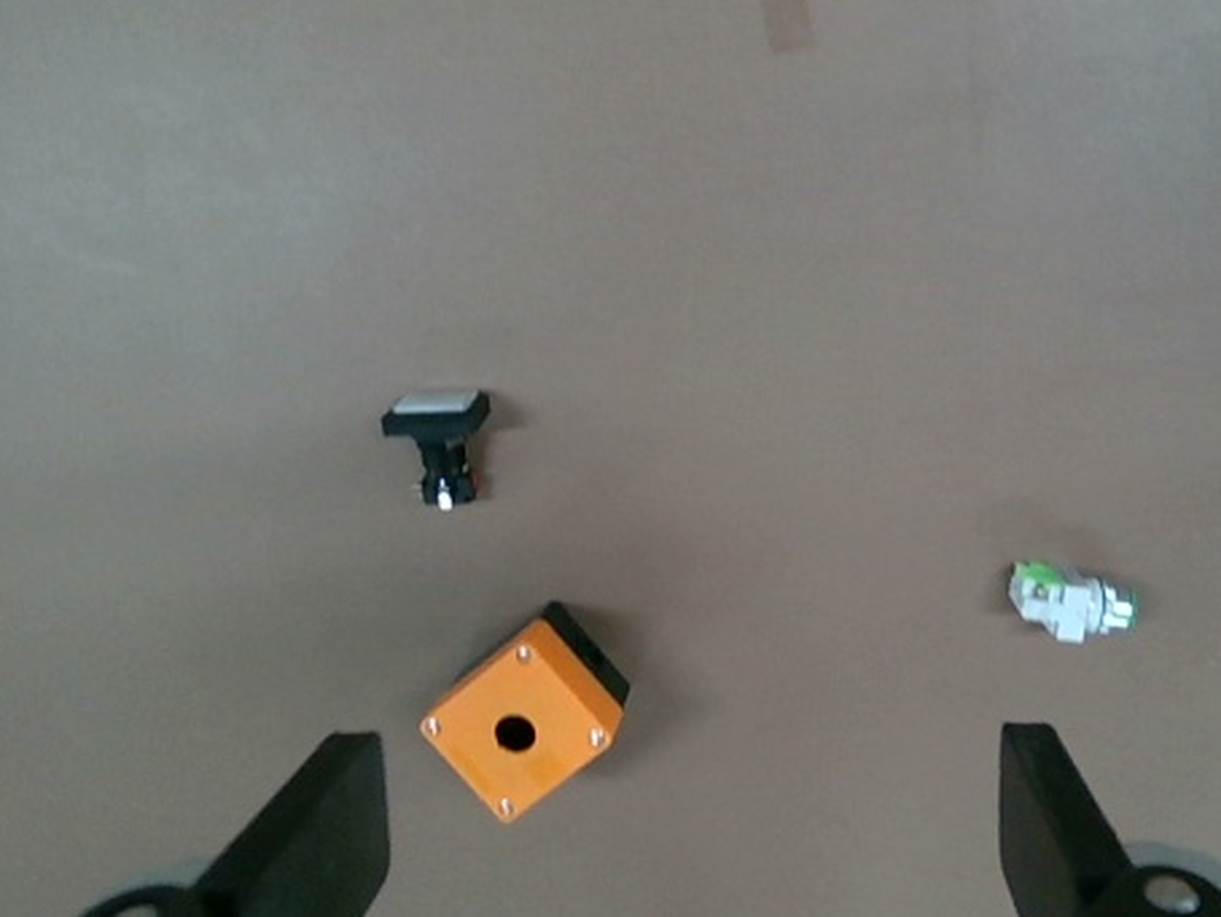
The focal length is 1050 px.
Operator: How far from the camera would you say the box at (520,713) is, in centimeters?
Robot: The box at (520,713) appears at a camera distance of 53.0 cm.
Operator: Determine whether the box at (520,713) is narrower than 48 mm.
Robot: No
